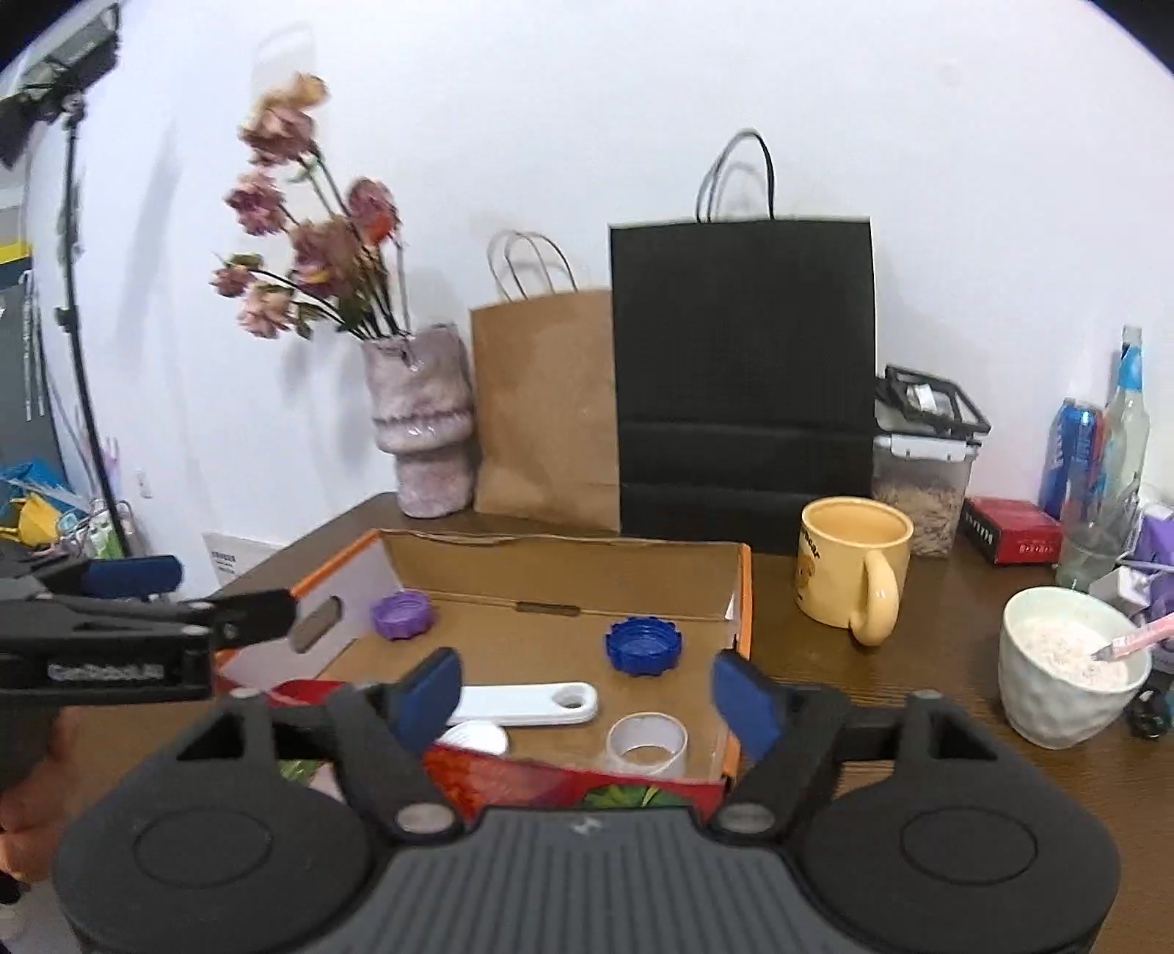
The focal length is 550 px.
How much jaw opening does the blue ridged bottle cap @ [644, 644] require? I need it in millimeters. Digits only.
53
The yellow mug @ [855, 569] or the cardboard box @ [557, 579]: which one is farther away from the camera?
cardboard box
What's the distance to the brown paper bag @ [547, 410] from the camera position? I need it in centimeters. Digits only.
60.1
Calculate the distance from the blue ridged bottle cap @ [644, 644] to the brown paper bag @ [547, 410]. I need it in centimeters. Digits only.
32.6
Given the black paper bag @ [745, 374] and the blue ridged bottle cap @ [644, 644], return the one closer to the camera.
blue ridged bottle cap
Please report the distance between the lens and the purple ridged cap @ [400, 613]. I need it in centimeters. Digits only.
43.1
